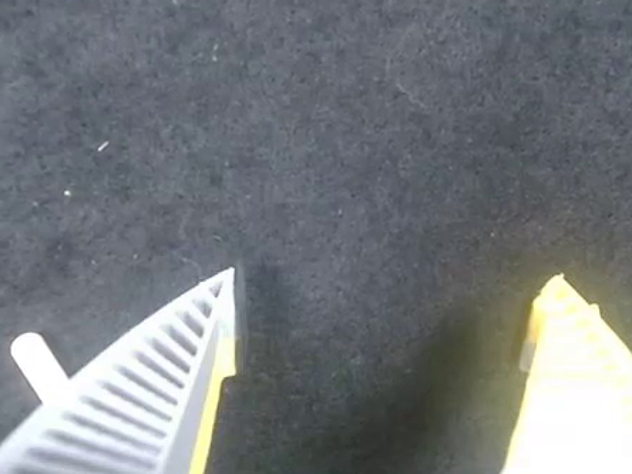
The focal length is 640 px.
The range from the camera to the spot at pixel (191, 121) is 13.4 cm.
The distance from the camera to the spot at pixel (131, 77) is 13.1 cm.
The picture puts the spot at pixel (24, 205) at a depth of 13.1 cm.
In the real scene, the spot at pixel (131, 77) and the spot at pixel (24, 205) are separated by 3.4 cm, point to point.
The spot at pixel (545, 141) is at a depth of 15.0 cm.
